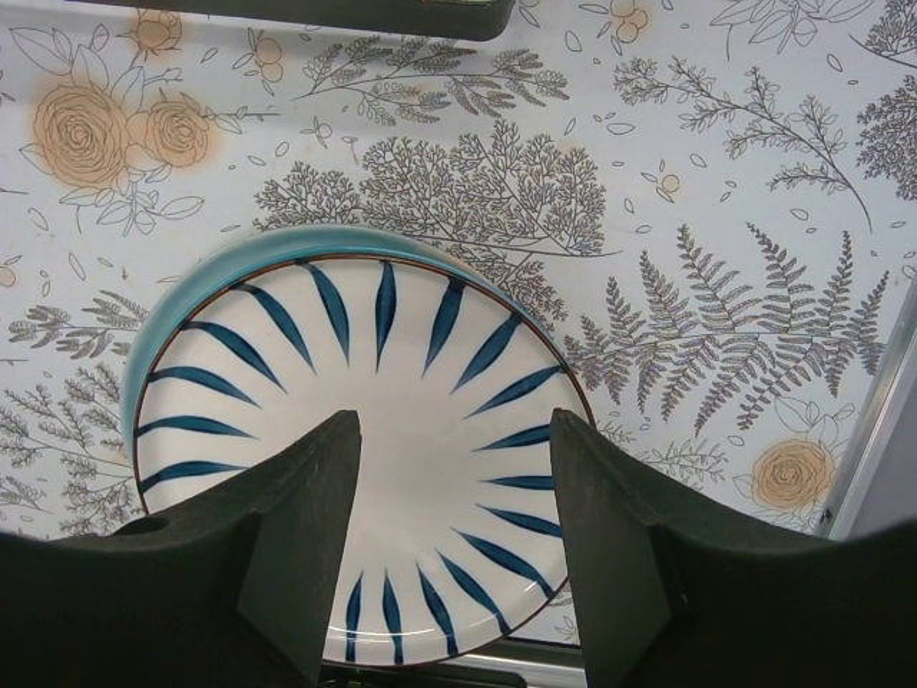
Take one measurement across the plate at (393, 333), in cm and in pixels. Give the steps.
Physical size ≈ 21.5 cm
Edge pixels: (182, 283), (554, 594)
Size in the image = sqrt((554 - 182)^2 + (594 - 283)^2) = 485 px
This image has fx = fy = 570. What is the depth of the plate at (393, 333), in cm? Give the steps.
Depth = focal length * physical size / size in the image = 570 * 21.5 / 485 = 25.3 cm
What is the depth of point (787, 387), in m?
0.267
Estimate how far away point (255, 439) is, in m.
0.250
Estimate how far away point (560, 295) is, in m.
0.255
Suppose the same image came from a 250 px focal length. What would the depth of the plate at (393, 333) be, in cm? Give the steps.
Depth = focal length * physical size / size in the image = 250 * 21.5 / 485 = 11.1 cm
